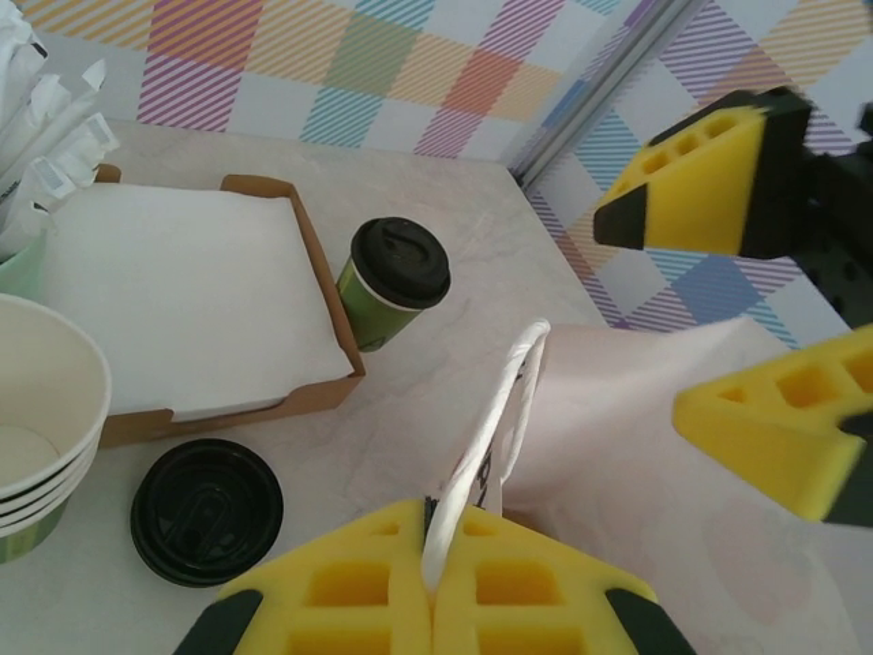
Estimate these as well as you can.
### To decrease the gap between the cup seen at (396, 276) and the black lid seen at (208, 504) by moving only the cup seen at (396, 276), do I sweep it right or left in the image?
left

### If the arm must grab whichever item is horizontally nearer the left edge of the image, which does it take, the cup seen at (396, 276) or the black lid seen at (208, 504)?
the black lid

